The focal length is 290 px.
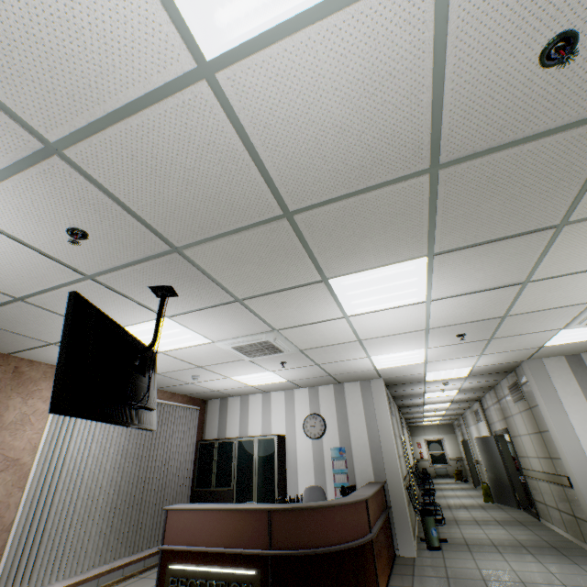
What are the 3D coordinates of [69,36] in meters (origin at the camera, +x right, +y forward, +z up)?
(-0.92, 1.21, 1.06)

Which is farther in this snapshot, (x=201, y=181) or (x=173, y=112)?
(x=201, y=181)

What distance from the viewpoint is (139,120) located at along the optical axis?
152 centimetres

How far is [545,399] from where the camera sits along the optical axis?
19.0 ft

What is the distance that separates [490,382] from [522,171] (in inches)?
317

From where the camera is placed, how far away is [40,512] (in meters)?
4.32

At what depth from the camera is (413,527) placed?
659cm

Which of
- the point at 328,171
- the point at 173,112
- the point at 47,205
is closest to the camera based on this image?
the point at 173,112

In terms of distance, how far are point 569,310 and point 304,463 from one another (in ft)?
19.4

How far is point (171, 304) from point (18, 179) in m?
1.73

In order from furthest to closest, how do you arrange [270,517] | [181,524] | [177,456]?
1. [177,456]
2. [181,524]
3. [270,517]

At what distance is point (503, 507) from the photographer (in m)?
9.40

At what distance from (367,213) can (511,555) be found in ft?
23.1

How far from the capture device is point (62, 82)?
4.42 feet

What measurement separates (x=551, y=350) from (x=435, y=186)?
5.73 meters

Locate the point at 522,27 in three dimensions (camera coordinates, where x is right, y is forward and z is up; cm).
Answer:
(98, 125, 113)

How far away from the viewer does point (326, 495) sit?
254 inches

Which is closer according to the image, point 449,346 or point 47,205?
point 47,205

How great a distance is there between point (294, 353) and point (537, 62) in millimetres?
4401

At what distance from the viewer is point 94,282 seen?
2.83 m

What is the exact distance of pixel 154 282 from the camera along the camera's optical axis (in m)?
2.87

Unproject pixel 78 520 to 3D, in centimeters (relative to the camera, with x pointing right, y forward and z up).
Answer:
(-351, 479, -370)

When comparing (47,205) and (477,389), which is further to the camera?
(477,389)
